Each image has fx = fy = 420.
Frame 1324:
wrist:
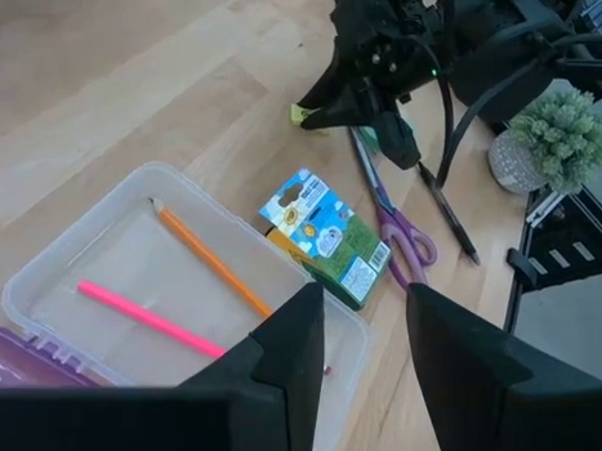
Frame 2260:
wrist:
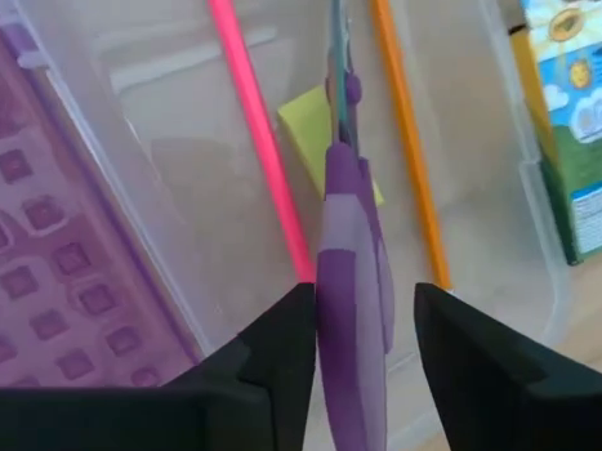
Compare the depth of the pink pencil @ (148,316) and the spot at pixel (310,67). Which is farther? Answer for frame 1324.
spot at pixel (310,67)
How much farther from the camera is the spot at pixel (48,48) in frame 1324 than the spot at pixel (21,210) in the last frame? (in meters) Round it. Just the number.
0.18
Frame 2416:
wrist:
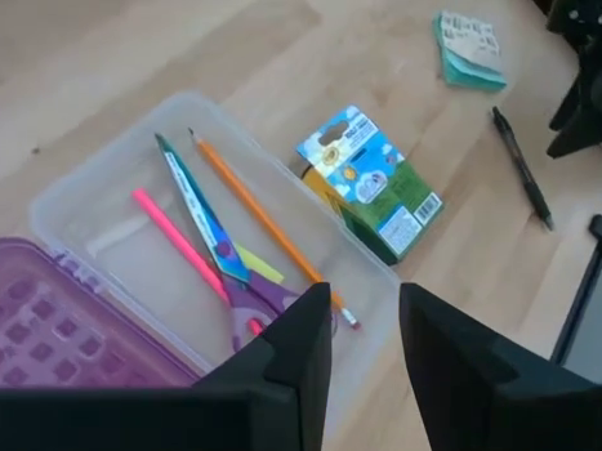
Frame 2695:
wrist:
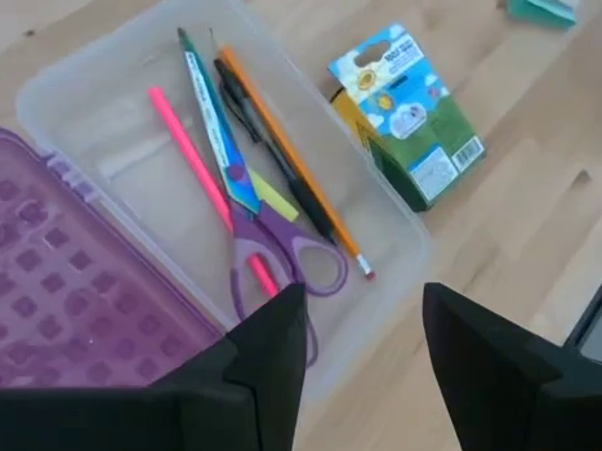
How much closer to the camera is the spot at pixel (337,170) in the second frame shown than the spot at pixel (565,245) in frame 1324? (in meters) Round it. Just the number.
0.57
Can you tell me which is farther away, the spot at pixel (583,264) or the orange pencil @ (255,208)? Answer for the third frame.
spot at pixel (583,264)
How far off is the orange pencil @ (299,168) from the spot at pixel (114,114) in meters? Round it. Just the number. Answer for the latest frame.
0.11
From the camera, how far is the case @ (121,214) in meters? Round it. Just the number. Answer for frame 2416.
0.28
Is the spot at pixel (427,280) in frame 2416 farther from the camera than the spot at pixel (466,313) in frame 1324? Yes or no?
Yes.
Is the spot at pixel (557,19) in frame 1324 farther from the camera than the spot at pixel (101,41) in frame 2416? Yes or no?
No.
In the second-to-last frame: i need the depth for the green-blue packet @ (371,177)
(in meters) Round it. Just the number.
0.32
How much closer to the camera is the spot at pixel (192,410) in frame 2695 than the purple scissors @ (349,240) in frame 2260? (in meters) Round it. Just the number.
0.07
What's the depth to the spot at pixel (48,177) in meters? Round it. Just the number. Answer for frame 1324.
0.29
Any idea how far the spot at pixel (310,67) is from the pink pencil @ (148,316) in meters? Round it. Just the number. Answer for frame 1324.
0.32
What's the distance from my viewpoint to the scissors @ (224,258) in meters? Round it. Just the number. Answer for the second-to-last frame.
0.28
